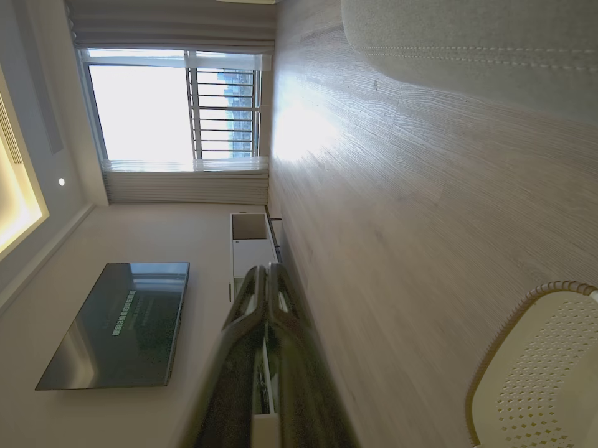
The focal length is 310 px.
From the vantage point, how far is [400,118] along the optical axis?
911 millimetres

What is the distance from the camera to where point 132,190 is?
3426 millimetres

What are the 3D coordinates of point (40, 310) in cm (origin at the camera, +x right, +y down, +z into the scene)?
(-193.1, 65.5, 208.1)

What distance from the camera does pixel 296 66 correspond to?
213.9 cm

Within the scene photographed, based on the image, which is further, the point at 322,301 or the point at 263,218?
the point at 263,218

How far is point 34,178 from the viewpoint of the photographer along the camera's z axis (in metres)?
2.666

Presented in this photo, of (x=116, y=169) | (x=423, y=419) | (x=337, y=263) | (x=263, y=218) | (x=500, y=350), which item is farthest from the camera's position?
(x=116, y=169)

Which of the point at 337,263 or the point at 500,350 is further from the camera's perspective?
the point at 337,263

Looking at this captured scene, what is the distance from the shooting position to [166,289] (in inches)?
88.65

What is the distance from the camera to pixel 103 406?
1568 mm

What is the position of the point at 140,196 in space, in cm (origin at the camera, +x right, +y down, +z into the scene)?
(-188.2, -32.7, 347.4)

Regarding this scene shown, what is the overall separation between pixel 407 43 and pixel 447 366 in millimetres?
724

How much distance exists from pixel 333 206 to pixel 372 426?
889mm

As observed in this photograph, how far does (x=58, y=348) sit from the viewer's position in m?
1.755

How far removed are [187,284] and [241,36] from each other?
8.022 feet

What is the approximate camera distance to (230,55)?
10.471ft

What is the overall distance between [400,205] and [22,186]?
339.7 cm

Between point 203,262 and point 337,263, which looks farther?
point 203,262

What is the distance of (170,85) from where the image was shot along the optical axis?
10.681 feet

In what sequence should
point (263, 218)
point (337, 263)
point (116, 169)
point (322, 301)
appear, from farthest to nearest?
1. point (116, 169)
2. point (263, 218)
3. point (322, 301)
4. point (337, 263)

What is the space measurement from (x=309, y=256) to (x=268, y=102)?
217.2 cm

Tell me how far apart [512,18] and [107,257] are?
314.8cm

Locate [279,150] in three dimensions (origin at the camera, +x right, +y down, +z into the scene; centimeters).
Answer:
(-19.1, -69.9, 292.8)
